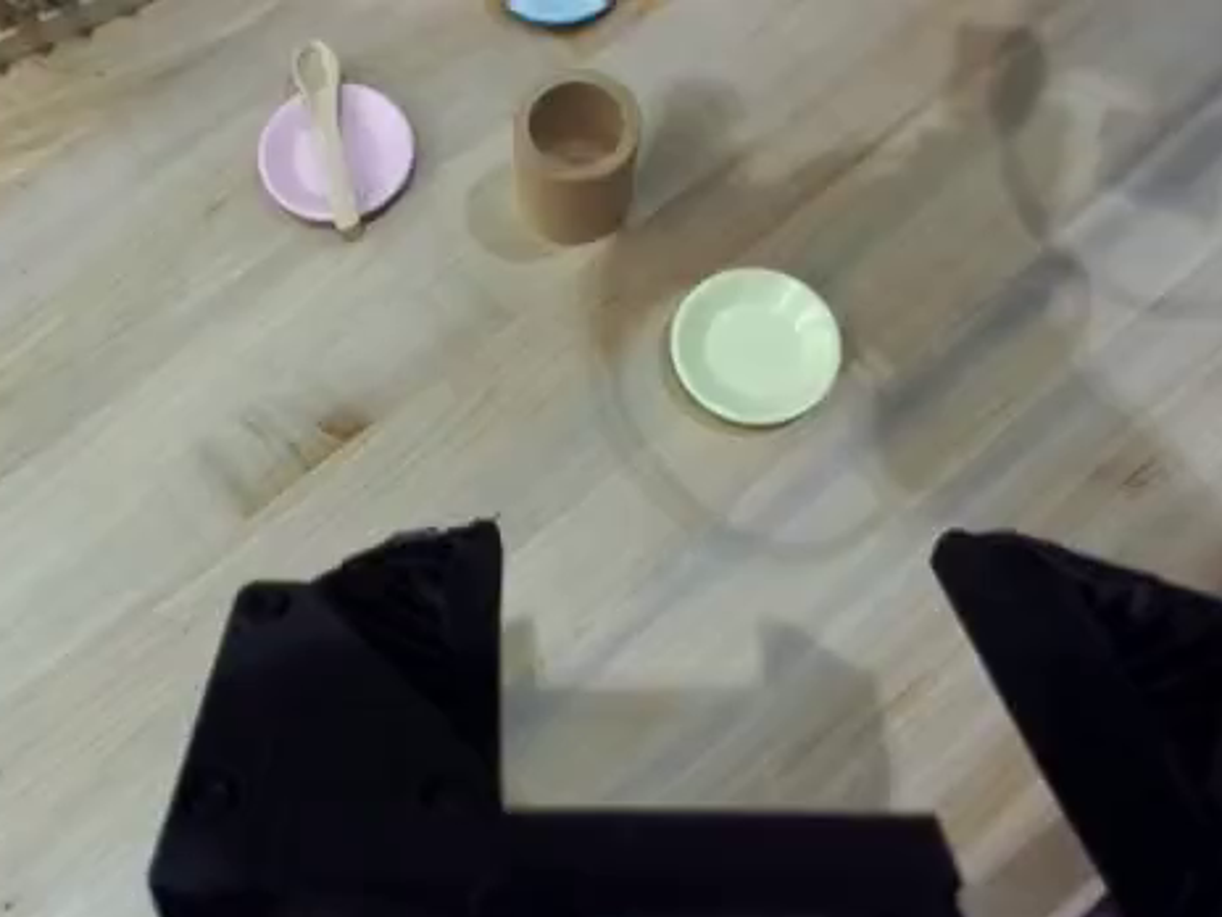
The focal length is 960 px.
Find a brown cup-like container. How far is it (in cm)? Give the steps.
Pixel: (575, 159)
Edge pixels: (576, 72), (576, 243)
Size in the image = 243 - 72 = 171 px
Actual size ≈ 7.7 cm
Depth = focal length * actual size / size in the image = 960 * 7.7 / 171 = 43.2 cm
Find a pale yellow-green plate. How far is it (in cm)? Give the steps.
Pixel: (754, 343)
Edge pixels: (667, 346), (841, 346)
Size in the image = 841 - 667 = 174 px
Actual size ≈ 8.2 cm
Depth = focal length * actual size / size in the image = 960 * 8.2 / 174 = 45.2 cm
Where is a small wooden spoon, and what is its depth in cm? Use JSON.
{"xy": [333, 146], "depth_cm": 48.9}
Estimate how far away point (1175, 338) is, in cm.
45.9
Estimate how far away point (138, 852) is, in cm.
41.2
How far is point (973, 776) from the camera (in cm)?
41.0
